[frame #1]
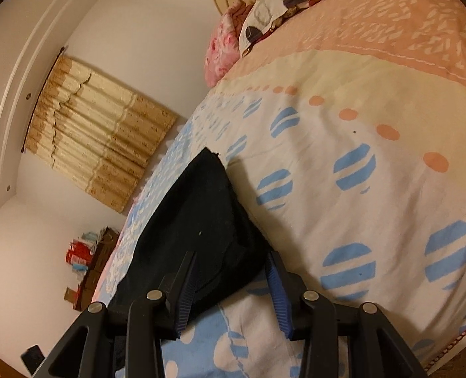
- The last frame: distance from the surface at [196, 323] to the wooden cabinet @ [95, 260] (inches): 99.9
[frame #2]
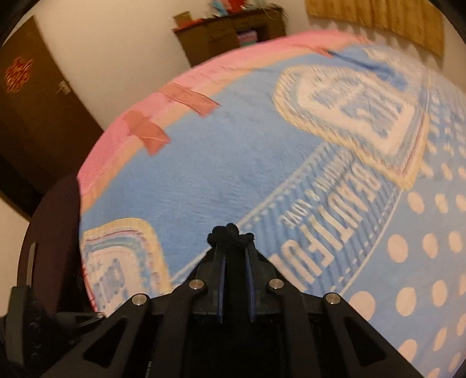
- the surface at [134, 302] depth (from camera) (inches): 2.4
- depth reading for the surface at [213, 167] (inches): 9.9
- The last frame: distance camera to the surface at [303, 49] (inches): 17.7
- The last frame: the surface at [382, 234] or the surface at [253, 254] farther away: surface at [382, 234]
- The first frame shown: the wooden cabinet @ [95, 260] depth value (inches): 76.5
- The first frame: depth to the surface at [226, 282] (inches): 4.6
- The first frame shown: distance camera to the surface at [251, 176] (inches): 6.3
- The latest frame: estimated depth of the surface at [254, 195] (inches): 8.3
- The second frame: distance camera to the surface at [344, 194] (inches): 7.1
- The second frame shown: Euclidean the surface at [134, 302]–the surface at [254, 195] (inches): 6.6
